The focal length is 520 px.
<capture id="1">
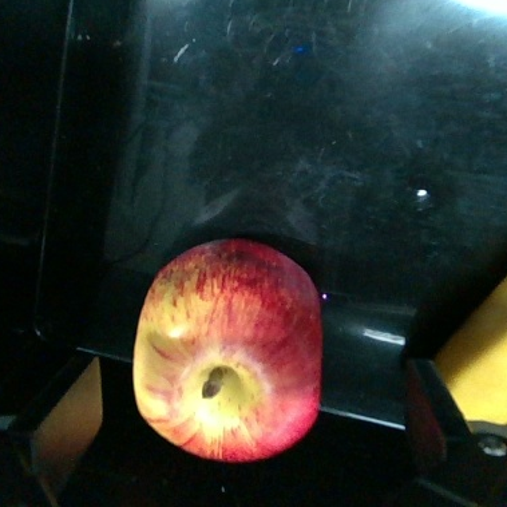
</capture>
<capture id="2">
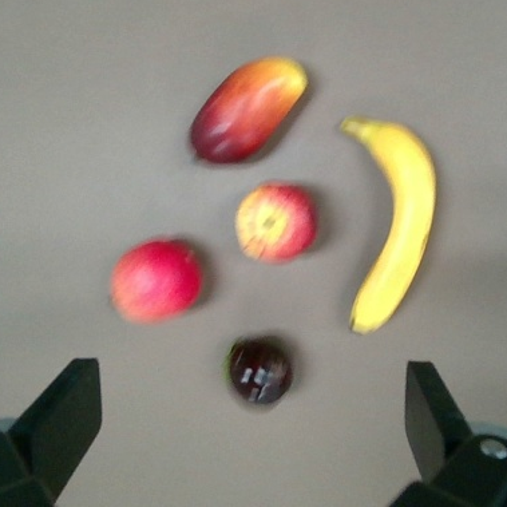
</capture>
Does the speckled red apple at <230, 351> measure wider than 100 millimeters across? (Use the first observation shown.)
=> no
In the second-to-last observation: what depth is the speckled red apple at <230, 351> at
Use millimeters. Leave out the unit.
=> 160
